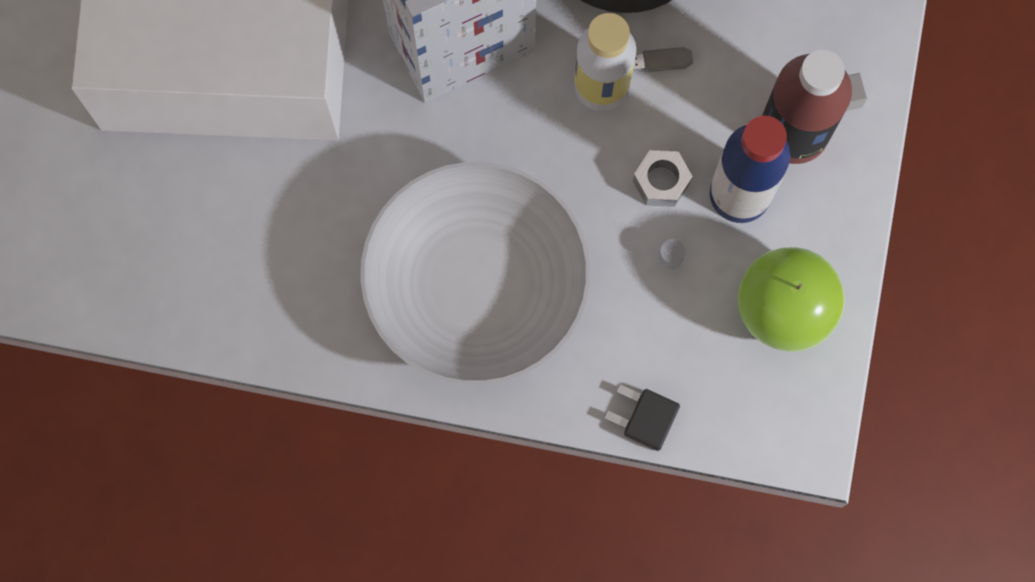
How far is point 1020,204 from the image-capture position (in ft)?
7.574

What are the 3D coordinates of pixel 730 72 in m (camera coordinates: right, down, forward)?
(0.167, -0.172, 1.425)

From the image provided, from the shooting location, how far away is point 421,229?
1.384 metres

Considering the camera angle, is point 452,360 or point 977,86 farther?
point 977,86

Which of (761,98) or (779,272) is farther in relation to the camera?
(761,98)

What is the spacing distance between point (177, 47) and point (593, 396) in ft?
1.320

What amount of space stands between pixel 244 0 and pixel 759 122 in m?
0.388

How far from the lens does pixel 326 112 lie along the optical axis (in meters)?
1.345

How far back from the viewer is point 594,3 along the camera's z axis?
142.5 centimetres

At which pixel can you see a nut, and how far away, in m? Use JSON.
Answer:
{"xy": [669, 163], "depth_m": 1.393}

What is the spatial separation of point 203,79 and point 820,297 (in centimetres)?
47.5

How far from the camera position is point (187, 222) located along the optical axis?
139.7 cm

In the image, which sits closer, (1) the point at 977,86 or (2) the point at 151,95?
(2) the point at 151,95

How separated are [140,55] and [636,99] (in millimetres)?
382

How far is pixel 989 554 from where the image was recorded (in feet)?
7.246

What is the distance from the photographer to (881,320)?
2274mm

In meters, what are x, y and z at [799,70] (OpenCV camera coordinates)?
(0.203, -0.158, 1.300)

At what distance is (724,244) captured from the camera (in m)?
1.393
